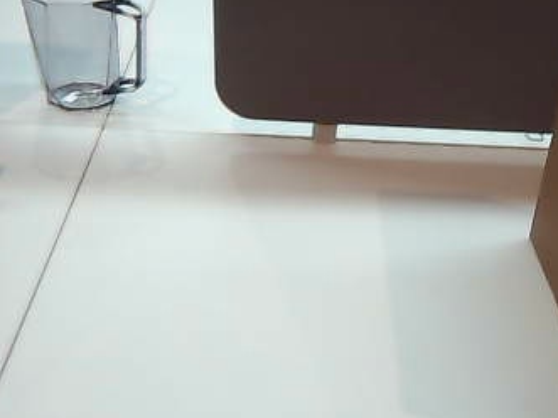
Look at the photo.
viewer distance to the spot at pixel (376, 199) (centimetres) ... 65
farther item, the spot at pixel (332, 64) vs the spot at pixel (400, 260) ... spot at pixel (332, 64)
the spot at pixel (457, 86) distance from the spot at pixel (49, 230) (centimetres) ... 37
